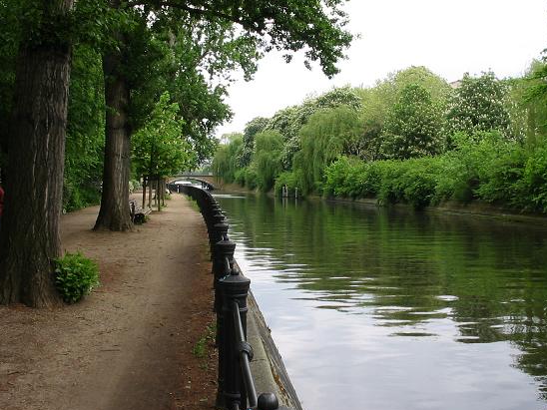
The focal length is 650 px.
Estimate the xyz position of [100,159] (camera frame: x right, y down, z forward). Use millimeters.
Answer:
(-9186, -2439, 34625)

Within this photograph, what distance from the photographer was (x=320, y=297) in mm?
11819

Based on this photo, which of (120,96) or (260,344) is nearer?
(260,344)

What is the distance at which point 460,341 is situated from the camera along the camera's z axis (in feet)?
28.3

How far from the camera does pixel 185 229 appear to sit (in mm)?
22580

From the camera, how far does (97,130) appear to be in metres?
20.5

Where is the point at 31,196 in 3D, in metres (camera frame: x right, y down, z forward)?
(-3.13, -0.12, 8.47)

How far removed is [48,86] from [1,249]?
2.22 meters

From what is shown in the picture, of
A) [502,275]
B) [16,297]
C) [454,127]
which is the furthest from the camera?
[454,127]

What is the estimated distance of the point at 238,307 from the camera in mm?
4199

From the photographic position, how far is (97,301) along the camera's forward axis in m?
9.18

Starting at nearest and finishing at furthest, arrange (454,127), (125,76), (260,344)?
(260,344) < (125,76) < (454,127)

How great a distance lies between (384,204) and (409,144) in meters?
8.56

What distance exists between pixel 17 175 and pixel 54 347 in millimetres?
2729

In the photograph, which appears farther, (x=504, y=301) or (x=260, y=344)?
(x=504, y=301)

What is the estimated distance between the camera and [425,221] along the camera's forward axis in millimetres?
34093

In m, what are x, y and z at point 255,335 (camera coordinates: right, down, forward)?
(-0.17, 1.21, 6.01)

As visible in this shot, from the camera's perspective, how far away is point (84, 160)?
26124mm

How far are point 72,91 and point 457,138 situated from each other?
3112 centimetres

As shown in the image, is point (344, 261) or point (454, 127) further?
point (454, 127)

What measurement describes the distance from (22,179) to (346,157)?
55.2m

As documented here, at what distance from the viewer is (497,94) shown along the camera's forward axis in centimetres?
5514

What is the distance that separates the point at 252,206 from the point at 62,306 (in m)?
41.4
